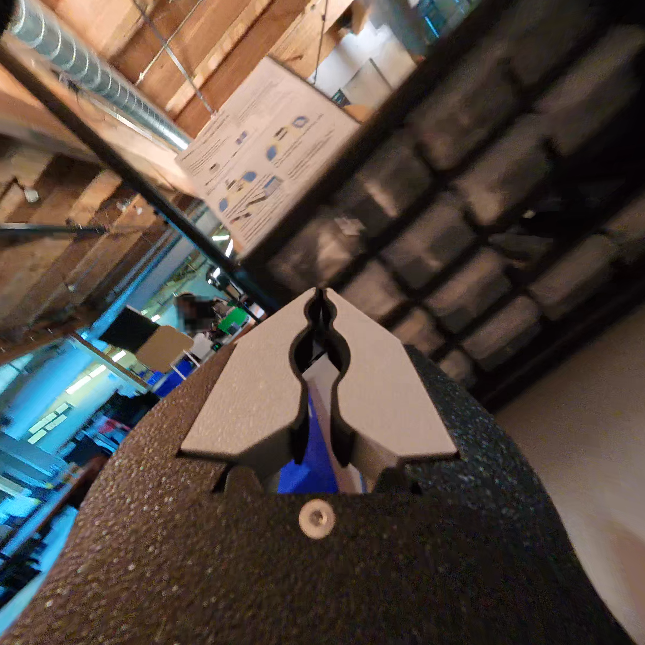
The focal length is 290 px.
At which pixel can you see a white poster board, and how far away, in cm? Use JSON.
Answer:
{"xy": [266, 156], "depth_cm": 53.9}

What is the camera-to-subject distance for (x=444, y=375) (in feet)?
0.28

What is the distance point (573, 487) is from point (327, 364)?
0.38 metres

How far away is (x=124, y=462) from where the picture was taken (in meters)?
0.06

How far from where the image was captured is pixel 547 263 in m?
0.20

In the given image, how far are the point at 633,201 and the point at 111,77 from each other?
322.9 centimetres

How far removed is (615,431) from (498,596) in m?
0.19

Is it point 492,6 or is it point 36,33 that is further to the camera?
point 36,33

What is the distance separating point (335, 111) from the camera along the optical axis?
19.93 inches

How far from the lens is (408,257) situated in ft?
0.63

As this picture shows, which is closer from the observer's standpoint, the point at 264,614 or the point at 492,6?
the point at 264,614

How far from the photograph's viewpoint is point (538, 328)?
217mm

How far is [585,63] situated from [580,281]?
0.405 feet

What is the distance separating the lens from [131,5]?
236.6 cm

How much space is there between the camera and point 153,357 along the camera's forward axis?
190.4cm

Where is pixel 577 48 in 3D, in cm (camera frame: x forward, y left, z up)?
(16.0, -14.1, 15.2)

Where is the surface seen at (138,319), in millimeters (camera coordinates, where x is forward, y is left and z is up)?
(1759, 1133, 19)

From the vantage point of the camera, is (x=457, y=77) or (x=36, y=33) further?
(x=36, y=33)

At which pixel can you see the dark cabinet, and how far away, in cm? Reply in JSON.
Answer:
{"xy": [478, 219], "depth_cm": 18.8}
